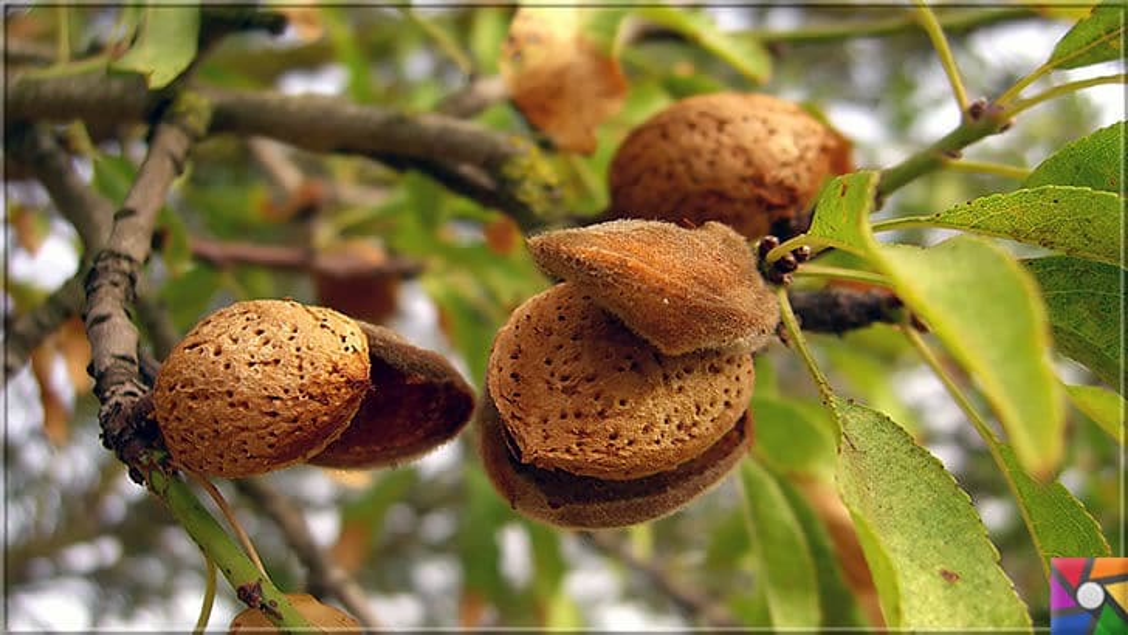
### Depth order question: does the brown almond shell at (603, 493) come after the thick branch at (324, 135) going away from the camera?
no

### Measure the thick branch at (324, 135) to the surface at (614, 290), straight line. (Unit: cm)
about 9.5 cm

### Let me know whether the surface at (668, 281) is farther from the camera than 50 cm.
no

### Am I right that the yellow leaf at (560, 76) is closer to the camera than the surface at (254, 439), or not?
no

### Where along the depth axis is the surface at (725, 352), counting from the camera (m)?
about 0.224 m

